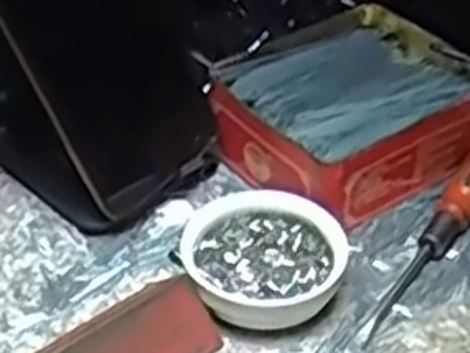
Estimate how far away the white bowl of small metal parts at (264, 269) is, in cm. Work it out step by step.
Edges: (177, 258), (349, 258)
True span ≈ 7.8 cm
Span in pixels = 349 - 177 = 172 px
Focal length ≈ 1020 px
Distance from the camera = focal length × true span / span in pixels = 1020 × 7.8 / 172 = 46.3 cm
